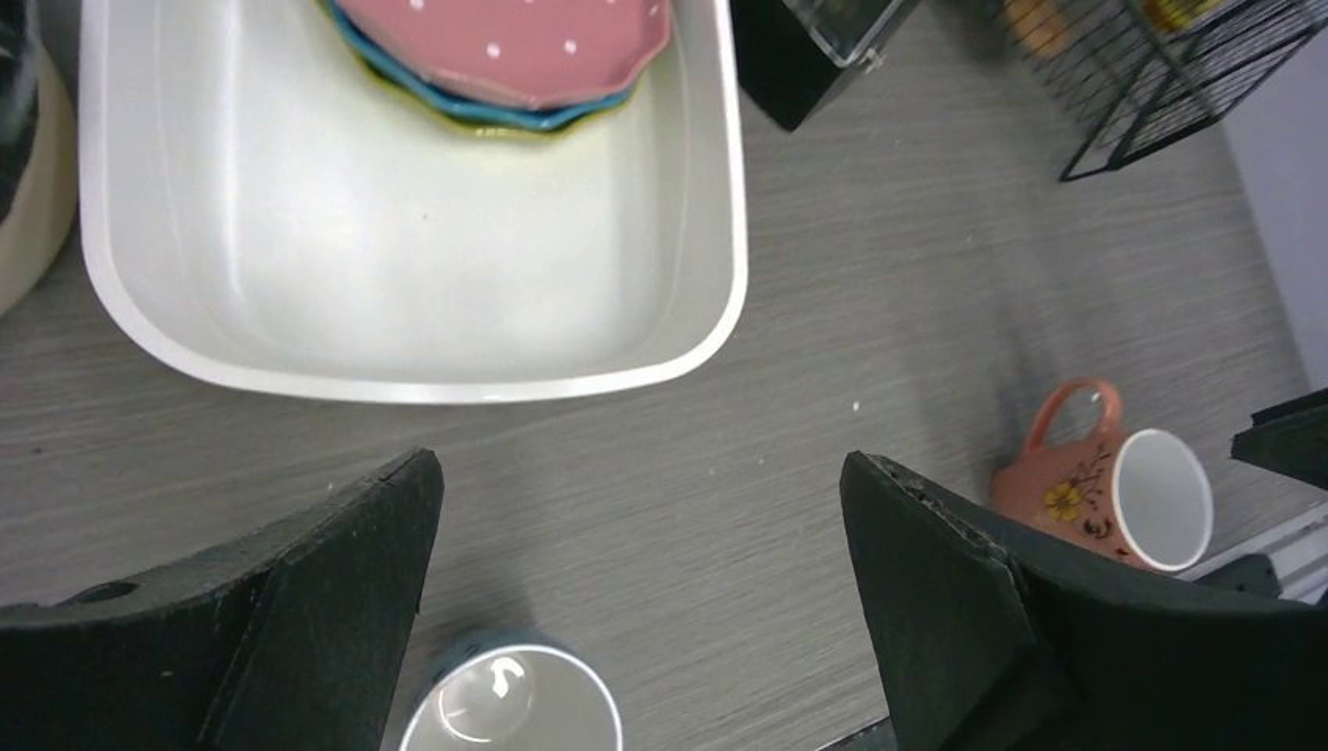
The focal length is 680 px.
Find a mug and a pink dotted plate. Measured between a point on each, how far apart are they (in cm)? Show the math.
Mug: at (1114, 492), depth ≈ 37.2 cm
Pink dotted plate: at (519, 53), depth ≈ 34.7 cm
Gap in the image plane ≈ 39.8 cm
Depth gap = 37.2 - 34.7 = 2.5 cm
Total distance = √(gap in the image plane² + depth gap²) = √(39.8² + 2.5²) = 39.9 cm
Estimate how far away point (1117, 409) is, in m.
0.42
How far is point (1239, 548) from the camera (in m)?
0.56
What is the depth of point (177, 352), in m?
0.25
